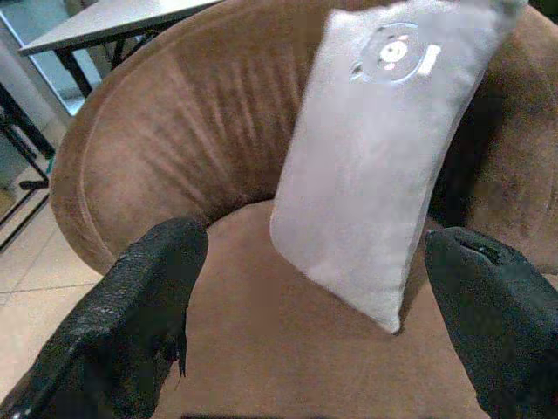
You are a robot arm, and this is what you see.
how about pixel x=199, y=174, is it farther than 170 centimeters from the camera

no

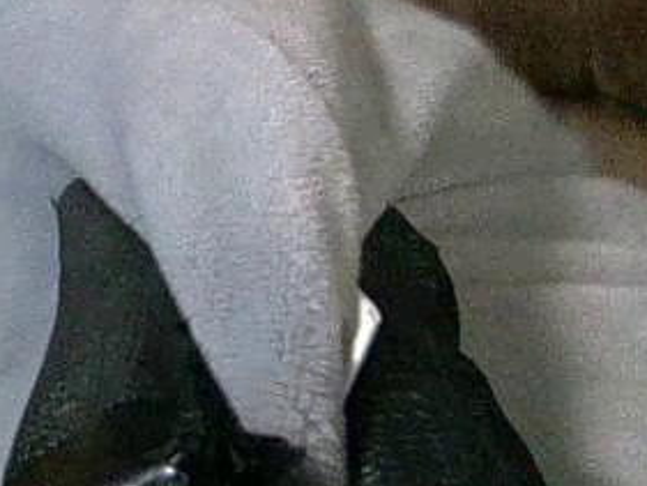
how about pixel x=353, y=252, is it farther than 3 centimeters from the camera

yes

